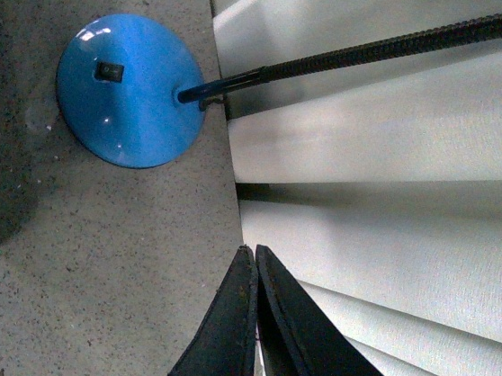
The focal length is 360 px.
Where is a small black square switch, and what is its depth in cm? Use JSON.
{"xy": [111, 71], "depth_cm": 28.5}
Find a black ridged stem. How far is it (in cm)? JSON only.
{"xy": [357, 51], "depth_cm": 18.5}
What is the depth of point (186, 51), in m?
0.349
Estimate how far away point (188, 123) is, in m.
0.345
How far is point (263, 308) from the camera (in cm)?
8.6
